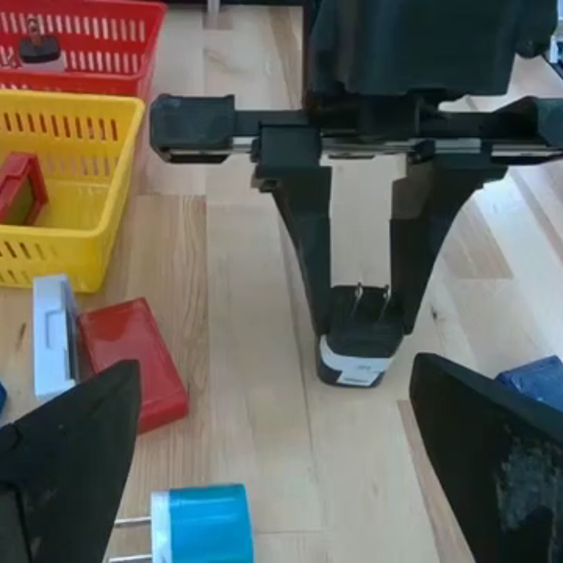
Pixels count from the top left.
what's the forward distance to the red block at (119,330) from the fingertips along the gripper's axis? 11.9 centimetres
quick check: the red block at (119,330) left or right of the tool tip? left
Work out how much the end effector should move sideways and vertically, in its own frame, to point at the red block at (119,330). 6.5 centimetres to the left, 4.5 centimetres down
